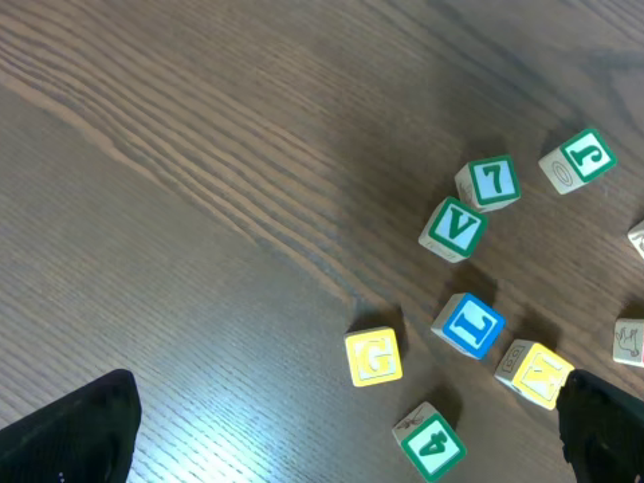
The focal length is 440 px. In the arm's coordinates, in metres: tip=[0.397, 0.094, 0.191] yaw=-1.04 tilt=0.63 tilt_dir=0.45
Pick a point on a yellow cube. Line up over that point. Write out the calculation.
Yellow cube: pixel (370, 344)
Going straight down, the gripper lands at: (325, 344)
Gap right in the image ≈ 0.027 m
Gap up in the image ≈ 0.002 m
Image right, in the arm's axes = (cos(yaw), sin(yaw)) = (cos(-1.04), sin(-1.04)) = (0.506, -0.862)
Image up, in the arm's axes = (-sin(yaw), cos(yaw)) = (0.862, 0.506)
Move = gap right × image right + gap up × image up = 0.027 × (0.506, -0.862) + 0.002 × (0.862, 0.506) = (0.015, -0.022) m
Goal = tip + move = (0.397, 0.094) + (0.015, -0.022) = (0.412, 0.072) m
Length of the move = √(0.015² + (-0.022)²) = 0.027 m
Lined up already (within 0.02 m)? 0.027 ≥ 0.02, so no
